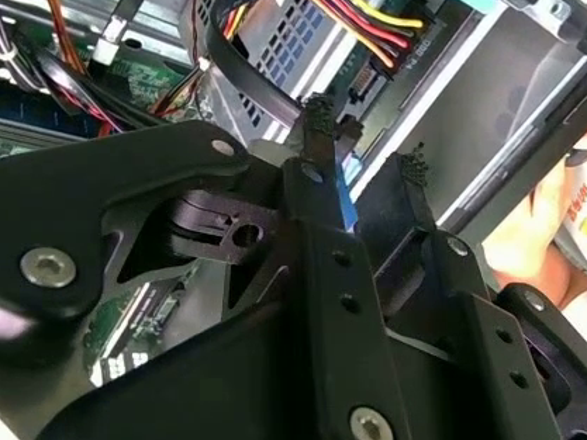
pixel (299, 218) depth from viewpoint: 9.8 centimeters.
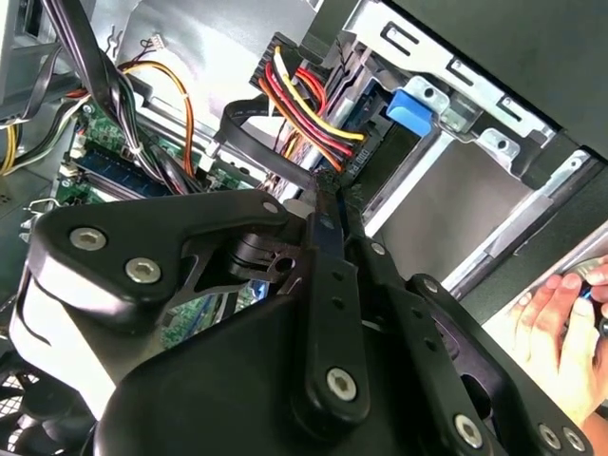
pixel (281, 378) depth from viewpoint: 6.8 centimeters.
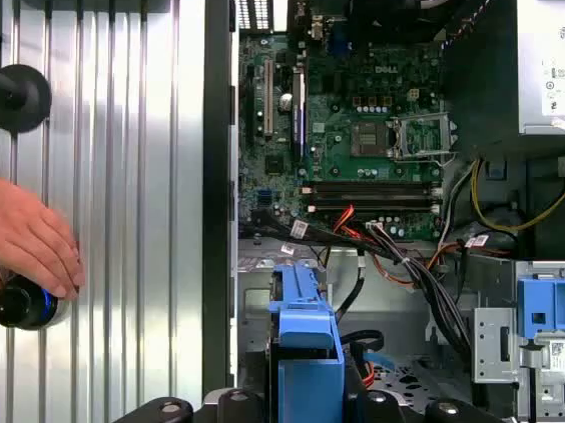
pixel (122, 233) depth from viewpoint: 47.8 centimeters.
